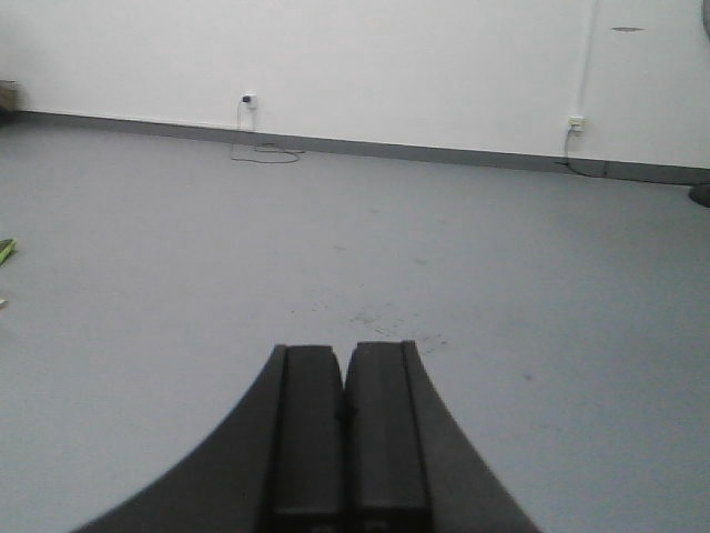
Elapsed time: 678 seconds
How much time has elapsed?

678 seconds

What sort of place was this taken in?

A mostly bare indoor room

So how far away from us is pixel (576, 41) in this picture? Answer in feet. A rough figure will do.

10

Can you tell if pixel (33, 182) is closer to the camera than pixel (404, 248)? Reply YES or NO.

NO

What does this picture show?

A dark two-jawed gripper points out over a mostly empty grey floor, with a white wall, outlets and cords in the background.

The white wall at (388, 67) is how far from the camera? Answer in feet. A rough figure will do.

11

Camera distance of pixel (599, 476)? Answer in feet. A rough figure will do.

4

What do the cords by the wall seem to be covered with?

They seem to be covered in dark plastic or rubber.

